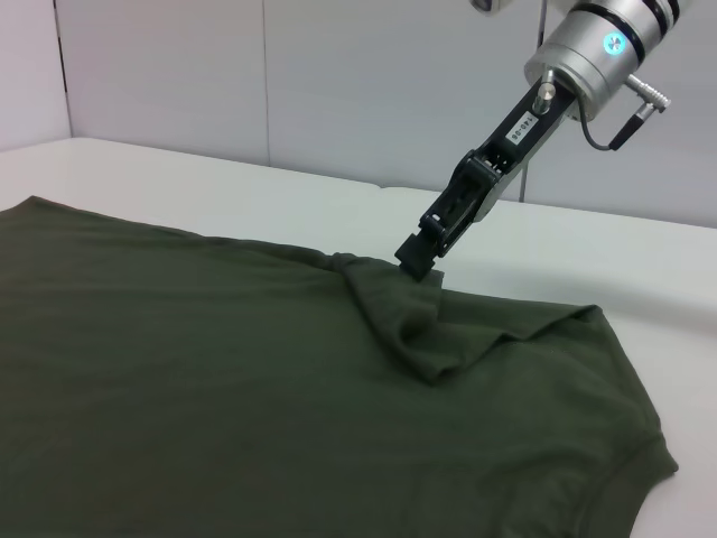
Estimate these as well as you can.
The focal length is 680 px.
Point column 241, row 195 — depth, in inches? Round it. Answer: 35 inches.
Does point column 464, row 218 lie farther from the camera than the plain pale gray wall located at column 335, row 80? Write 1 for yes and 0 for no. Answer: 0
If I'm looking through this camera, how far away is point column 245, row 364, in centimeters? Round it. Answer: 47 centimeters.
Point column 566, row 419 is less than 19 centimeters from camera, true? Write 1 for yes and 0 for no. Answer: 0
